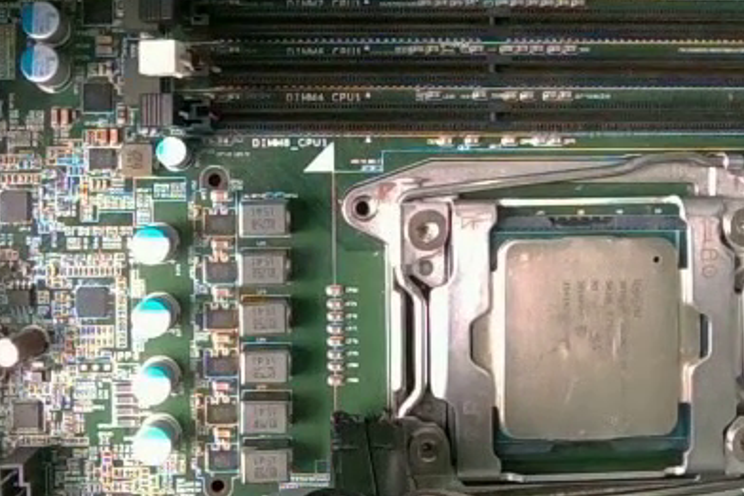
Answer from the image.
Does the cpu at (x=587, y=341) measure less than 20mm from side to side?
No
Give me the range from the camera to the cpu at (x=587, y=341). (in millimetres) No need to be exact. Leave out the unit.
160
